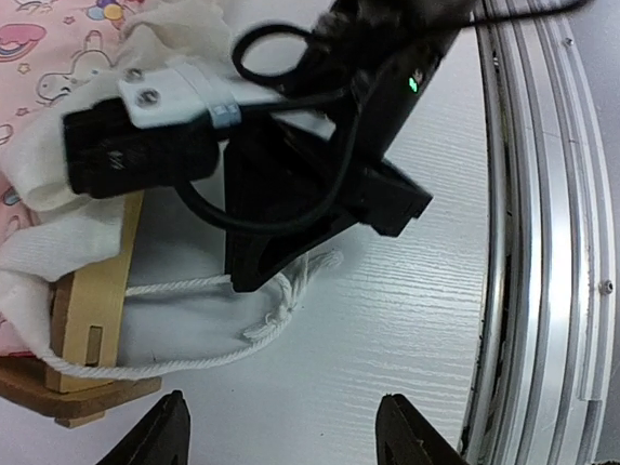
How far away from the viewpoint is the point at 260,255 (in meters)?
0.18

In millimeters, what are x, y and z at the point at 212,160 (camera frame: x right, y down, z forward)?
(-33, -24, 119)

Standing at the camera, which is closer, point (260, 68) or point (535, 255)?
point (535, 255)

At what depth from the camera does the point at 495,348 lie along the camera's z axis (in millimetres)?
227

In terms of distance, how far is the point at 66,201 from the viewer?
0.12m

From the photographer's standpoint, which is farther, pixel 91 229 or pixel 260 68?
pixel 260 68

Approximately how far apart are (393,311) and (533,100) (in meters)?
0.22

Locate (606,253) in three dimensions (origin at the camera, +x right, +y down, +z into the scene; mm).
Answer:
(236, 18, 228)

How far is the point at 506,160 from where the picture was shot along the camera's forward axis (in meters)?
0.26

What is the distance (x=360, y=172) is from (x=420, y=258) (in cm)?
12.9

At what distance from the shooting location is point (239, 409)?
218 mm

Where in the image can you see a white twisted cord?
[183, 289]

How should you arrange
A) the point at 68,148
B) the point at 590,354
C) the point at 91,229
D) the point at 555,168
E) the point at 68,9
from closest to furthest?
1. the point at 68,148
2. the point at 91,229
3. the point at 68,9
4. the point at 590,354
5. the point at 555,168

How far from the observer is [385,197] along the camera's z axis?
148 mm

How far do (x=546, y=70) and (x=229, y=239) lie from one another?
318 millimetres

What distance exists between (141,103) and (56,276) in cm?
8.1

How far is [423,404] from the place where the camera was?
21.9 cm

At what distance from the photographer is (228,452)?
0.21 m
